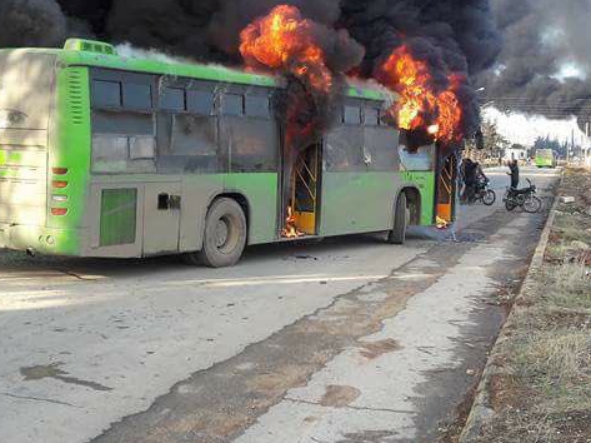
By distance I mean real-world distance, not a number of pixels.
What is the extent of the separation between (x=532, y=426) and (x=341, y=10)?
13.5m

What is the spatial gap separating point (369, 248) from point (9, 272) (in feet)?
20.6

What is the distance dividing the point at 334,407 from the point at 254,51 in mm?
9031

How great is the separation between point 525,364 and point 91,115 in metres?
5.72

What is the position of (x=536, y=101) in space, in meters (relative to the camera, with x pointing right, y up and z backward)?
(17.74, 8.79, -62.81)

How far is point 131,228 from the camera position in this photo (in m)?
10.2

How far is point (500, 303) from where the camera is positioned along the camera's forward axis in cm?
960

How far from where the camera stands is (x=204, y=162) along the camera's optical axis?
11.1m

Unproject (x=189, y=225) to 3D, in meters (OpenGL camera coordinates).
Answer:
(-1.34, -0.05, -10.94)

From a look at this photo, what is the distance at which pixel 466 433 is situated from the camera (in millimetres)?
4631

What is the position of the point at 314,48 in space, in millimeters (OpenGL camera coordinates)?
(288, 2648, -13061)

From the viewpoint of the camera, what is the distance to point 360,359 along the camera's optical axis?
22.2 ft

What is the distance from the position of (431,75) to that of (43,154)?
327 inches

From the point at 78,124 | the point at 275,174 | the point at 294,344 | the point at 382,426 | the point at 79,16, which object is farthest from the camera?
the point at 79,16

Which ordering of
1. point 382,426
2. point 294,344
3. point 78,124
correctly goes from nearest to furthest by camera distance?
point 382,426
point 294,344
point 78,124

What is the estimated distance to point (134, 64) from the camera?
33.0 ft

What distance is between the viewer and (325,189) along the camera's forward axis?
43.4 feet

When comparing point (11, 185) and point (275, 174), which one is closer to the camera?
point (11, 185)

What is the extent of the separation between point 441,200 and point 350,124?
14.6 ft

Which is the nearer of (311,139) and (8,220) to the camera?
(8,220)

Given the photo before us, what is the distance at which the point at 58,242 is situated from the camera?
957 cm

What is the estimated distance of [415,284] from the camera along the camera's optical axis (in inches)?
423

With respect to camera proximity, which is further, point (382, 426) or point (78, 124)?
point (78, 124)
